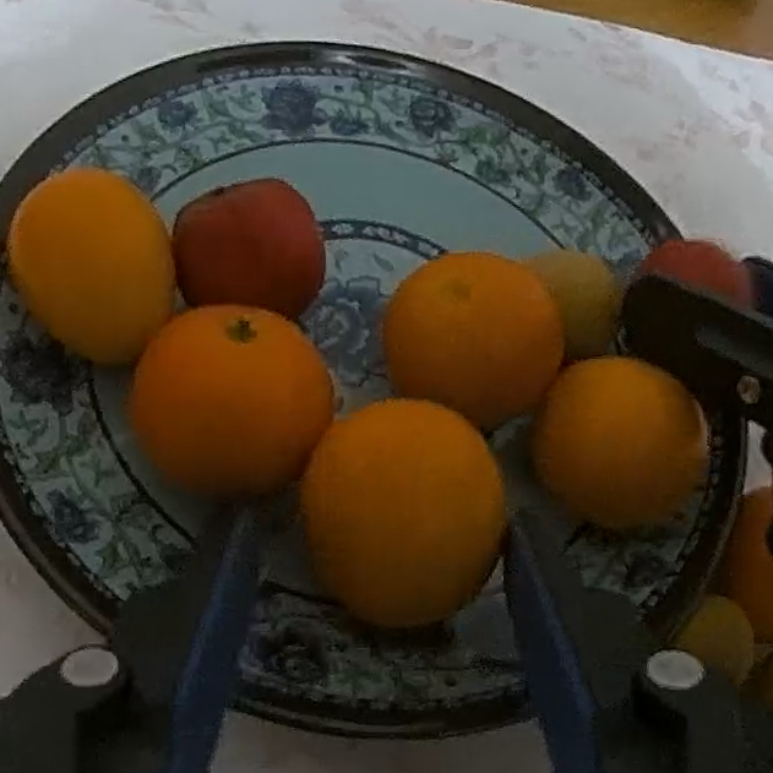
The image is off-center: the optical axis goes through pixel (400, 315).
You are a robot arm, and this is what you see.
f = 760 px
**Question:** Provide the 3D position vector of the red apple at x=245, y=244 in the camera's frame, axes x right, y up, z backward, in metres.
**Answer:** (-0.025, 0.017, -0.140)

